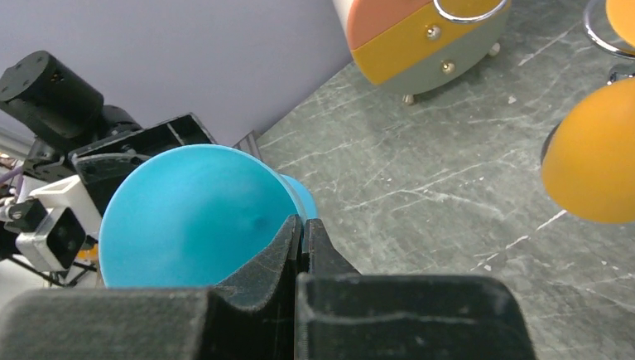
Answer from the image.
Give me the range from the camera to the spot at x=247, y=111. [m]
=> Approx. 0.817 m.
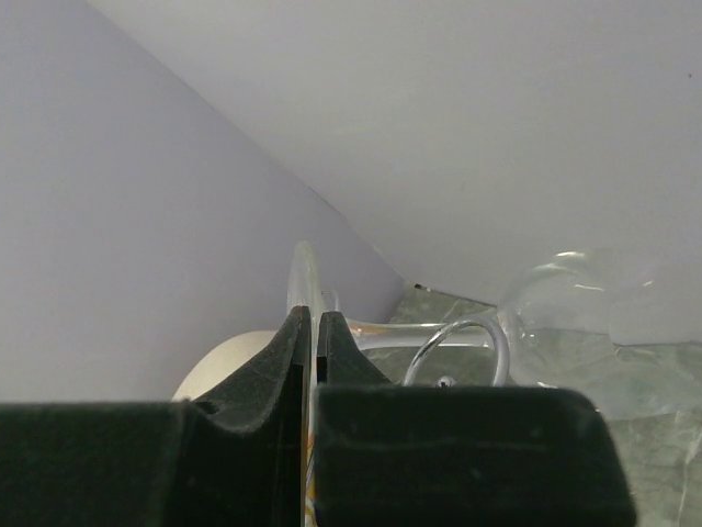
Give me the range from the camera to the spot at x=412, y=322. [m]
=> Approx. 0.721 m.
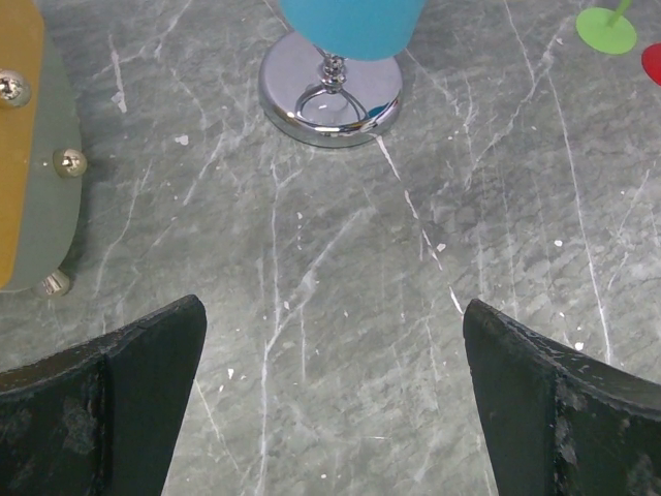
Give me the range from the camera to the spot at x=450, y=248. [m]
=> Approx. 0.393 m.
